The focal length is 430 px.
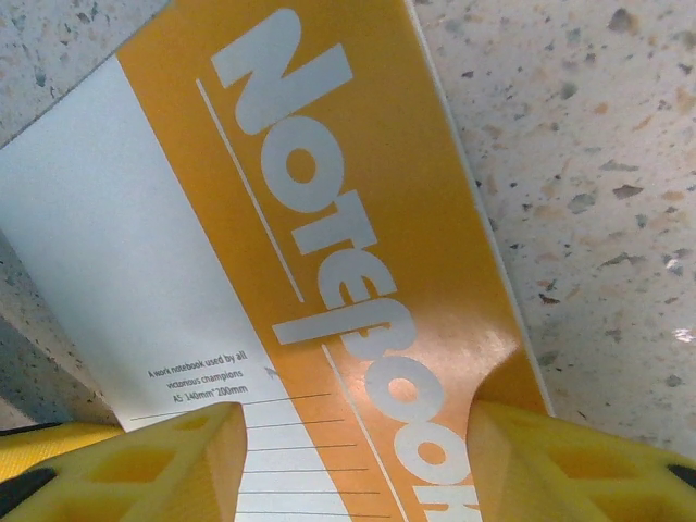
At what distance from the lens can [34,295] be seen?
0.14 meters

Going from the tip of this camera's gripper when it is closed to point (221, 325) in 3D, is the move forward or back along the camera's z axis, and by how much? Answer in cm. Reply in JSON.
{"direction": "forward", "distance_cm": 2.0}

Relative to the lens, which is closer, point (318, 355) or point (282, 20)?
point (282, 20)

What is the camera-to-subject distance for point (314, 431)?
0.11m

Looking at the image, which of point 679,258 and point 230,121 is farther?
point 230,121

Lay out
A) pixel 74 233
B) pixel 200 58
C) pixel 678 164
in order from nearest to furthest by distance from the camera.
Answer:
pixel 678 164
pixel 200 58
pixel 74 233

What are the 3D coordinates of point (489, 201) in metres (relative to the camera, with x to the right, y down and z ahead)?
(0.025, -0.011, 0.076)

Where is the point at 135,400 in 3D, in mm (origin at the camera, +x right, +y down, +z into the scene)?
(-73, 46, 144)

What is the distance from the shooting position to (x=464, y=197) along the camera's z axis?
77 millimetres

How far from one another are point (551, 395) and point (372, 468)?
0.169 feet

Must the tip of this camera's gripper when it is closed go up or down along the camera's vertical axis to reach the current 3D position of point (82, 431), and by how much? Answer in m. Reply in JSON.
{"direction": "down", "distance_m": 0.026}

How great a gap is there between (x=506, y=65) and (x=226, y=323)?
0.09 m

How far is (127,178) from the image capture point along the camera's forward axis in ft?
0.35

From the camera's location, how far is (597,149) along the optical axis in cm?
6.6

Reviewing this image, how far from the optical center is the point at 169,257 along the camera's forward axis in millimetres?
112

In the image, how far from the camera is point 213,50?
8.6 cm

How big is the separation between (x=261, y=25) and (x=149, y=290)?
0.253 feet

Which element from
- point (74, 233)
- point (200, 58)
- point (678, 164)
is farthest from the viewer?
point (74, 233)

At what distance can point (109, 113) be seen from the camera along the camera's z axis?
102mm

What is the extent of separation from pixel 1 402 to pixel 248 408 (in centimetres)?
14.1

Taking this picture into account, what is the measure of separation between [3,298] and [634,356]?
0.633 feet

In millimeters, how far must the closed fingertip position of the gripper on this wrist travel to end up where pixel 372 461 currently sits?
24

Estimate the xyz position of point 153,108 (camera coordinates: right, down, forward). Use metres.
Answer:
(-0.045, -0.036, 0.096)

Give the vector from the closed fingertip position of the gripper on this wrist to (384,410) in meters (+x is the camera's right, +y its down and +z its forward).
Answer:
(0.007, 0.000, 0.010)

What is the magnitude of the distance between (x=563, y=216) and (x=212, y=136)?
0.07m

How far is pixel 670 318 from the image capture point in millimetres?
71
